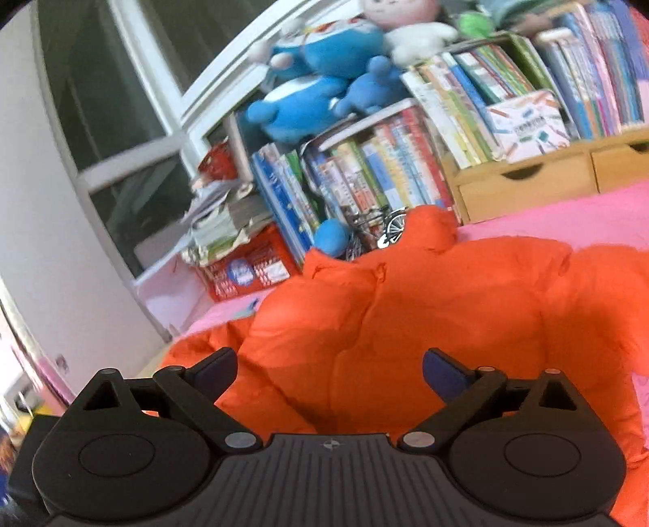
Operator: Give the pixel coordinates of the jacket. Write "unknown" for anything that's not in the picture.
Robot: (405, 304)
